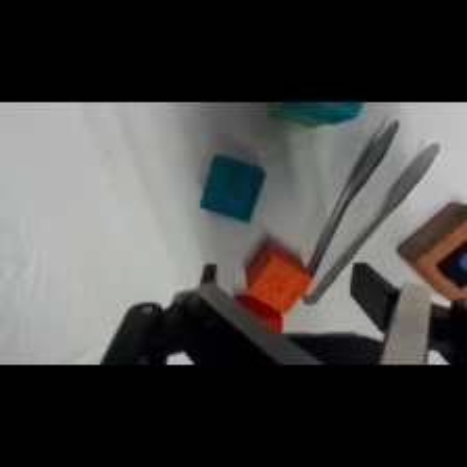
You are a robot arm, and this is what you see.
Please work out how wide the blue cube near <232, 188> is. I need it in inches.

2.1 in

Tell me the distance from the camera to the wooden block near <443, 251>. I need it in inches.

11.1 in

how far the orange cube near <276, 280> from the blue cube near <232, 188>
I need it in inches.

4.5 in

